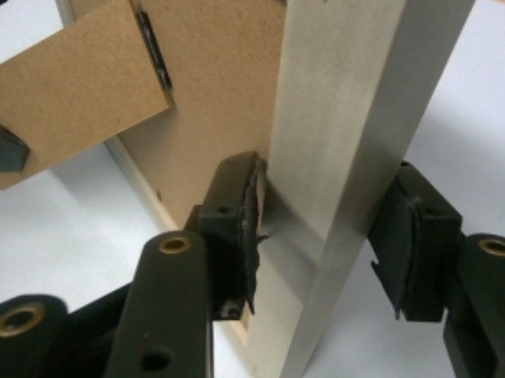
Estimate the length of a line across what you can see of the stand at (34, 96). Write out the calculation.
Real size ≈ 5.3 cm
Edges: (14, 56), (66, 158)
Size in pixels = sqrt((66 - 14)^2 + (158 - 56)^2) = 114 px
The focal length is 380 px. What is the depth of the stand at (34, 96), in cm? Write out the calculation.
Distance from the camera = focal length * real size / size in pixels = 380 * 5.3 / 114 = 17.7 cm
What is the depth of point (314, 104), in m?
0.070
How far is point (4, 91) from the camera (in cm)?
18.6
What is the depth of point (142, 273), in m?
0.062
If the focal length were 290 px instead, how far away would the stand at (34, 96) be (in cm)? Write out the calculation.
Distance from the camera = focal length * real size / size in pixels = 290 * 5.3 / 114 = 13.5 cm
